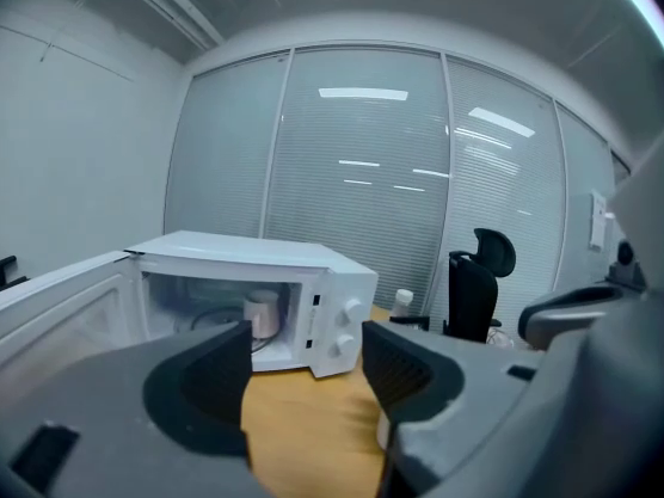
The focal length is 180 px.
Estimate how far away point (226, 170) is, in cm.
120.0
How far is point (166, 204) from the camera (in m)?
1.355
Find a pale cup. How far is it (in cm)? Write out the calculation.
Position in the image: (263, 314)
Edges: (244, 317), (279, 315)
Apparent size = sqrt((279 - 244)^2 + (317 - 315)^2) = 35 px
Real size: about 7.5 cm
Depth = focal length * real size / apparent size = 180 * 7.5 / 35 = 38.6 cm
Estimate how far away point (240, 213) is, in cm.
118.2
